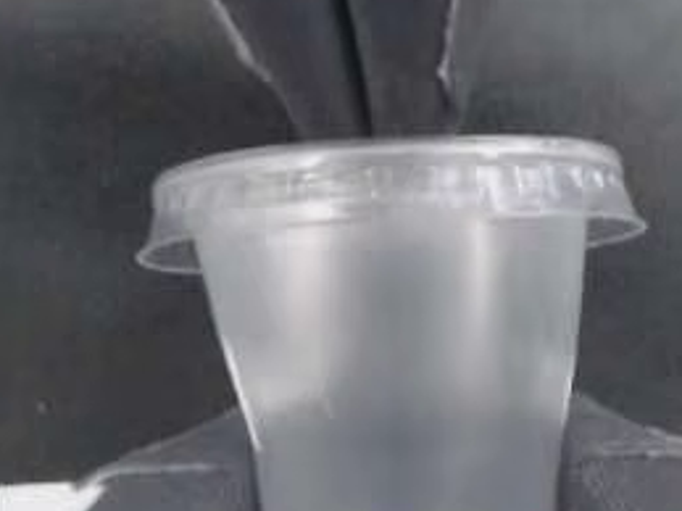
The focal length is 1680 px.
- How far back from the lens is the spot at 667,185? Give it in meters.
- 0.173 meters
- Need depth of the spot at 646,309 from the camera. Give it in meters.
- 0.168 meters
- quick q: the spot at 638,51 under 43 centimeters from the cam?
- yes
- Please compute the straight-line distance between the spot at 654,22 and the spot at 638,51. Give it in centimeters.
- 0.4 centimeters
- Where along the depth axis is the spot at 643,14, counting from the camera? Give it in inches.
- 7.1 inches
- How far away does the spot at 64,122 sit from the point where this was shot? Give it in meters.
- 0.179 meters
